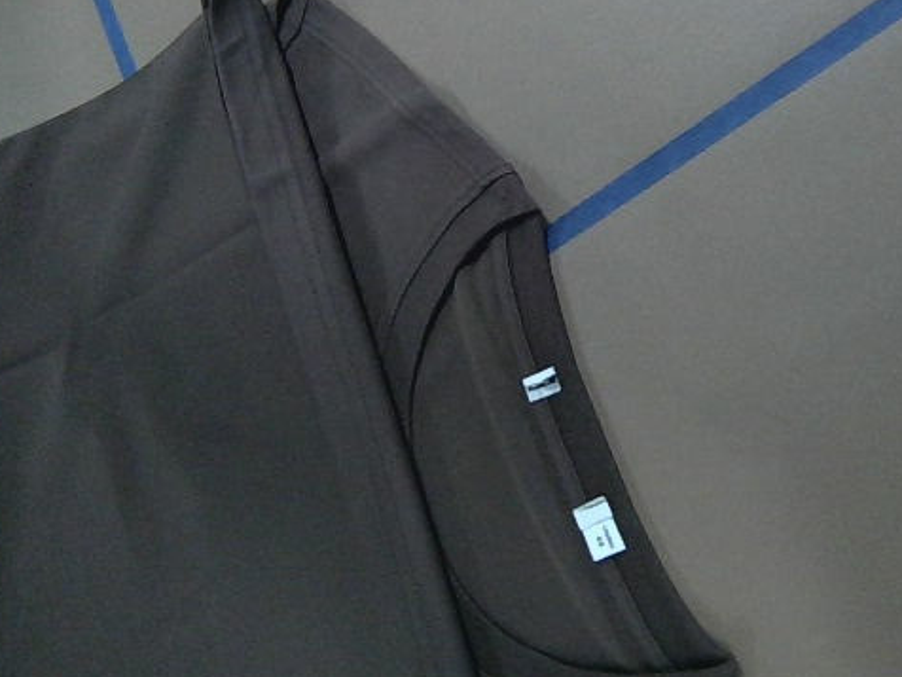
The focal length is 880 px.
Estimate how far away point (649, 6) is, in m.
0.324
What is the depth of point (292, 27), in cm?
39.3
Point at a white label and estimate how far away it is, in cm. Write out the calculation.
Pixel: (592, 516)
Endpoints: (587, 501), (610, 555)
Span in the image = sqrt((610 - 587)^2 + (555 - 501)^2) = 59 px
Actual span: about 2.0 cm
Distance = focal length * actual span / span in the image = 880 * 2.0 / 59 = 29.8 cm
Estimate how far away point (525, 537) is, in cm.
31.7
